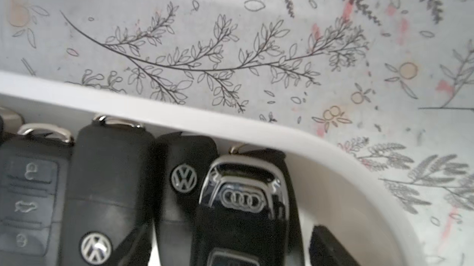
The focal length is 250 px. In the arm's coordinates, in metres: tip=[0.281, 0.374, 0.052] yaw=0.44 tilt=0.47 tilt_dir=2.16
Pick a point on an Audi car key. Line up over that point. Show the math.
Audi car key: at (244, 210)
Spot straight below the gripper: (231, 232)
Error right in the picture ~ 0.005 m
Error up in the picture ~ 0.009 m
Picture right, in the arm's axes = (cos(yaw), sin(yaw)) = (cos(0.44), sin(0.44)) = (0.905, 0.426)
Picture up, in the arm's axes = (-sin(yaw), cos(yaw)) = (-0.426, 0.905)
Move = error right * picture right + error up * picture up = 0.005 * (0.905, 0.426) + 0.009 * (-0.426, 0.905) = (0.001, 0.010) m
Target = tip + move = (0.281, 0.374) + (0.001, 0.010) = (0.282, 0.384) m
Length of the move = sqrt(0.001**2 + 0.010**2) = 0.010 m
Lined up before the move (within 0.02 m)? 0.010 < 0.02, so yes
